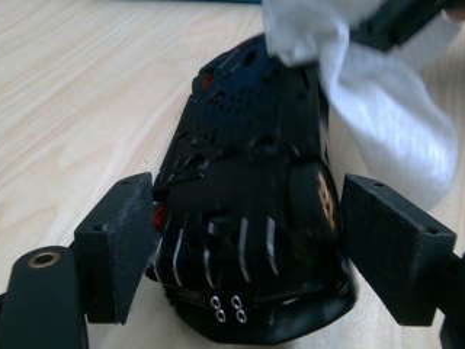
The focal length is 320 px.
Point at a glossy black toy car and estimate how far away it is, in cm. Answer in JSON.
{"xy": [250, 266], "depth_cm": 7.6}
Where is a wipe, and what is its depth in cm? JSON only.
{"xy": [400, 127], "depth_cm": 12.0}
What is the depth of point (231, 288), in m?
0.079
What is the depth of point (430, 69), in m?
0.235
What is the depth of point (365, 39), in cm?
12.1
